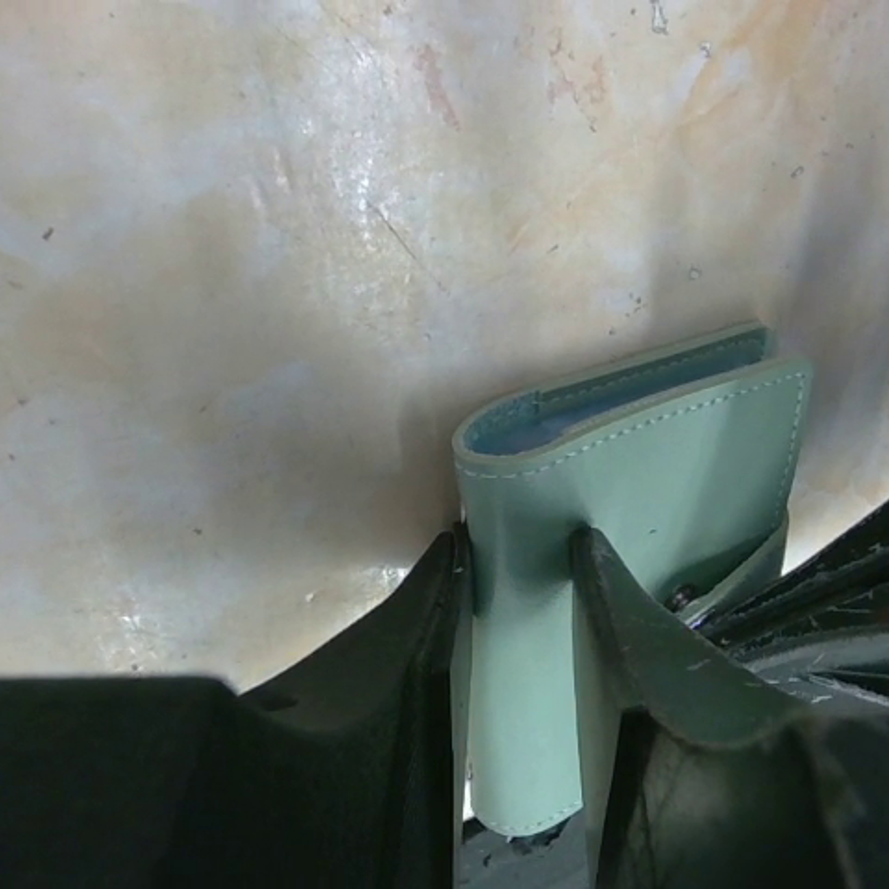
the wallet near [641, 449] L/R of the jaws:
Right.
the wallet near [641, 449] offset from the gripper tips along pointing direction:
1 cm.
